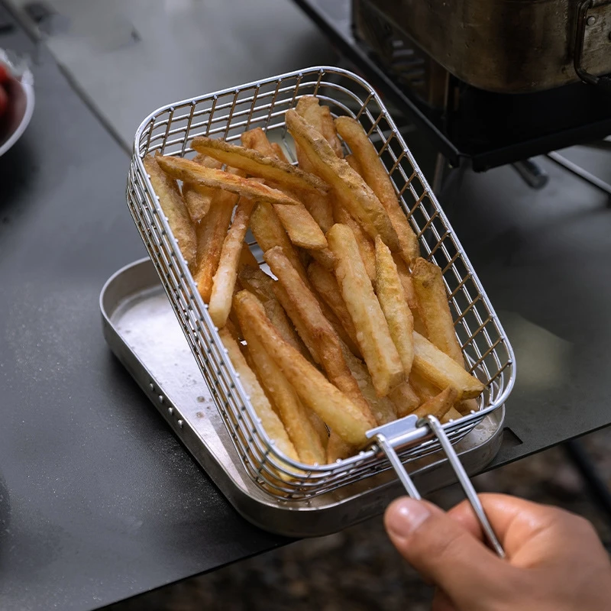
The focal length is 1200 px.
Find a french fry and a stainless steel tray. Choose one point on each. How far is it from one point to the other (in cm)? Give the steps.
French fry: at (317, 329), depth ≈ 51.7 cm
Stainless steel tray: at (210, 435), depth ≈ 56.3 cm
Offset in the image plane ≈ 7.1 cm
Depth offset = 56.3 - 51.7 = 4.6 cm
Distance = sqrt(offset in the image plane^2 + depth offset^2) = sqrt(7.1^2 + 4.6^2) = 8.5 cm
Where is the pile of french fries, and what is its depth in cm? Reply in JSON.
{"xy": [318, 286], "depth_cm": 54.1}
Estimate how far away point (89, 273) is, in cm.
67.9
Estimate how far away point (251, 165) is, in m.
0.54
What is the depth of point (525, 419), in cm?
59.5
